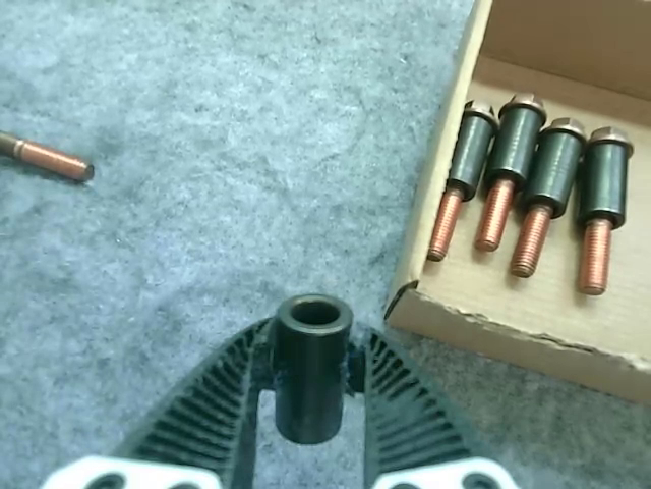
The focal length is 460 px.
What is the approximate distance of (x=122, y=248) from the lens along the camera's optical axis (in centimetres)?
18.6

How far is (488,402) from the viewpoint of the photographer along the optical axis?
0.171m

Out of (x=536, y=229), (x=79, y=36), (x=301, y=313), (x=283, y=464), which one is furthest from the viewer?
(x=79, y=36)

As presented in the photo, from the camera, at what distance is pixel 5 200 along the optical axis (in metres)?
0.191

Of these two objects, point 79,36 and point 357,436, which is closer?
point 357,436

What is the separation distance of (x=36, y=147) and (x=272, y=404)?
0.476 feet

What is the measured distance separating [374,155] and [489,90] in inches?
2.75

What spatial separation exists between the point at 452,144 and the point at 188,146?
0.119 m

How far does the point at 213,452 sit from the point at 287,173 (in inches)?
5.57

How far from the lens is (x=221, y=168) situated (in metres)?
0.203

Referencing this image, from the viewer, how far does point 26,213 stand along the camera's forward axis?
19.0cm

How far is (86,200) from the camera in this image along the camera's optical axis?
0.193 m

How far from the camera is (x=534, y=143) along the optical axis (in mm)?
197

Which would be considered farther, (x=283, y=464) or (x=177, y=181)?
(x=177, y=181)

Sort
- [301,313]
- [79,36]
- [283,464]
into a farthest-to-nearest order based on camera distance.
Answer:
1. [79,36]
2. [283,464]
3. [301,313]

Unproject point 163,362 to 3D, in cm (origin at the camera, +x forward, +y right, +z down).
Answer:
(17.0, -6.4, 4.3)

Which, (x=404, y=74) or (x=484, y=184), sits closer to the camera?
(x=484, y=184)

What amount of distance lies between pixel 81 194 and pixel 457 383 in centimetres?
17.1

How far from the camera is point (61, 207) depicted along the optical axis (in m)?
0.192

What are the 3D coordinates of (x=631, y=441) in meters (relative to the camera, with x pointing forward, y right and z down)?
(0.168, 0.108, 0.072)

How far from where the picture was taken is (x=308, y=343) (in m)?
0.109

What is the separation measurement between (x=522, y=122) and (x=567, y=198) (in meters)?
0.038

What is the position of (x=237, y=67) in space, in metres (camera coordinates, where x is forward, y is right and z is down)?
(0.225, -0.049, -0.087)
